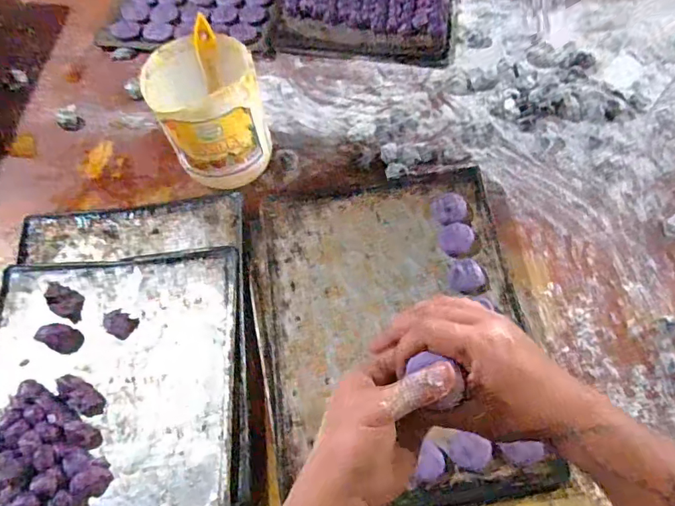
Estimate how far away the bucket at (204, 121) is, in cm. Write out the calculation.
Opposite edges: (188, 36), (223, 190)
Physical size ≈ 23.2 cm
Size in the image = √((223 - 188)² + (190 - 36)²) = 158 px
Focal length ≈ 470 px
Distance from the camera = focal length × physical size / size in the image = 470 × 23.2 / 158 = 69.0 cm
